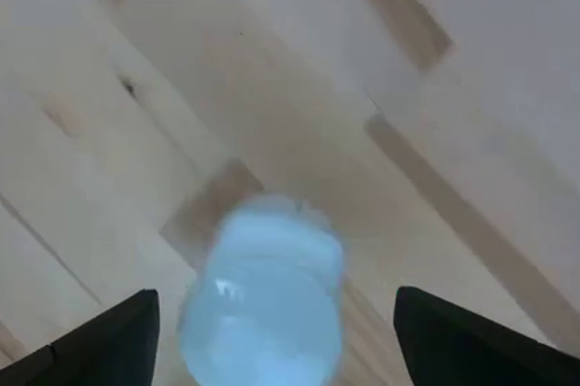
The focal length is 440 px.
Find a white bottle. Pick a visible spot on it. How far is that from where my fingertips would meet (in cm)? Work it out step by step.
Where the fingertips would meet: pixel (276, 310), depth ~ 11.0 cm
White bottle: pixel (261, 322), depth ~ 10.3 cm
Ahead = object depth - fingertip depth = 10.3 - 11.0 = -0.7 cm
Right of the fingertips ~ -0.4 cm
Down from the fingertips ~ 0.2 cm
Distance = sqrt(ahead**2 + right**2 + down**2) = sqrt((-0.7)**2 + (-0.4)**2 + 0.2**2) = 0.8 cm
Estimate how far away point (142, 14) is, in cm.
17.2
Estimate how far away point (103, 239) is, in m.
0.193
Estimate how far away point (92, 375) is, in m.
0.069
